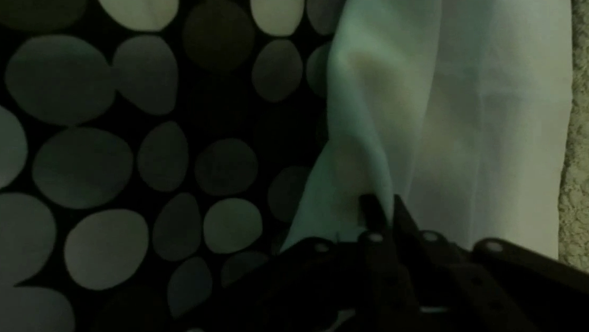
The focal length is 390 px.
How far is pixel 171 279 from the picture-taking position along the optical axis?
0.516ft

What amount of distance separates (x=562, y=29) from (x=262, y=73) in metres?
0.241

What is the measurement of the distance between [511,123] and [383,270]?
0.671 feet

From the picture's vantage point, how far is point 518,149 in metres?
0.259

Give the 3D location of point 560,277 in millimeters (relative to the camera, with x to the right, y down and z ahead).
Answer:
(72, 30, 101)

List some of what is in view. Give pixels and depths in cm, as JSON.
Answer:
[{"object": "pillowcase", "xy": [521, 143], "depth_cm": 26.1}]

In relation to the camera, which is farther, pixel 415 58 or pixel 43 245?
pixel 415 58

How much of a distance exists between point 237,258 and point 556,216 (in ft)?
0.807

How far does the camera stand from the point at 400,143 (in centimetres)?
17.0

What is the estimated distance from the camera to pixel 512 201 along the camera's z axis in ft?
0.851

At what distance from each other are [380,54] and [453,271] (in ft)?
0.338

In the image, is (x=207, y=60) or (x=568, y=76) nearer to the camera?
(x=207, y=60)

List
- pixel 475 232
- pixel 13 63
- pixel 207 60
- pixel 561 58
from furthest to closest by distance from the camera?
pixel 561 58
pixel 475 232
pixel 207 60
pixel 13 63

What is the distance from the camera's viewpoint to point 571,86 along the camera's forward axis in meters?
0.282

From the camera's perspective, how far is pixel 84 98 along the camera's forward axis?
5.18 inches

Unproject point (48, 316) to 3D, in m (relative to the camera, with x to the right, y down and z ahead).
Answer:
(-0.078, 0.048, 0.124)

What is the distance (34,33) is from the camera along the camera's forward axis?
0.404ft

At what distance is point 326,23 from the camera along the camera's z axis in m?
0.190
